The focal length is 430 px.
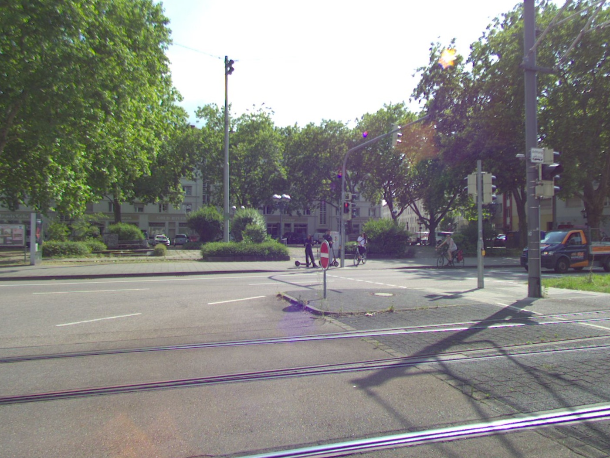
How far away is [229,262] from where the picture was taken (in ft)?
77.6

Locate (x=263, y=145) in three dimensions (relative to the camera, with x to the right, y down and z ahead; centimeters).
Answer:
(-479, -953, 5059)

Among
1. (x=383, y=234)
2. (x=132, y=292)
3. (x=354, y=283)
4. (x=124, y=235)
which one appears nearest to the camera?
(x=132, y=292)

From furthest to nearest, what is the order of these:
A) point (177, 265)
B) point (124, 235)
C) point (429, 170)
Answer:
point (429, 170)
point (124, 235)
point (177, 265)

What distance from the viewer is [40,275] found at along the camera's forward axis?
1810 centimetres

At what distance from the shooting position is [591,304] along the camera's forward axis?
915cm

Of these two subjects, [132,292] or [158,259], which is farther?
[158,259]

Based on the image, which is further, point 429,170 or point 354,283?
point 429,170

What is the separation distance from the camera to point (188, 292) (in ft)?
41.9

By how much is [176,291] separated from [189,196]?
64.2 meters

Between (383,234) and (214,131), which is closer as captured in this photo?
(383,234)

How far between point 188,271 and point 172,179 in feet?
111

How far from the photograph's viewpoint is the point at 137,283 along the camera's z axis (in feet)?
52.5

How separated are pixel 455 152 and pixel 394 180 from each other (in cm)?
1723

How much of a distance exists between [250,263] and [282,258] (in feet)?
6.04

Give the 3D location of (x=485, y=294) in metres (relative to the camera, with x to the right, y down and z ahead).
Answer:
(4.51, 1.57, 10.88)

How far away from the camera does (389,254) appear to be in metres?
27.1

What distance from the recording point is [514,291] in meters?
11.4

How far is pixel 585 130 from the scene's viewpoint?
2913 cm

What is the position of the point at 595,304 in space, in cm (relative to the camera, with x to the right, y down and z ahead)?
(610, 153, 914)

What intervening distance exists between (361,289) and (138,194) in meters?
47.8

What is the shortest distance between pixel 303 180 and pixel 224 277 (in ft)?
146

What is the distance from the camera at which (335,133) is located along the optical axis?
5640cm
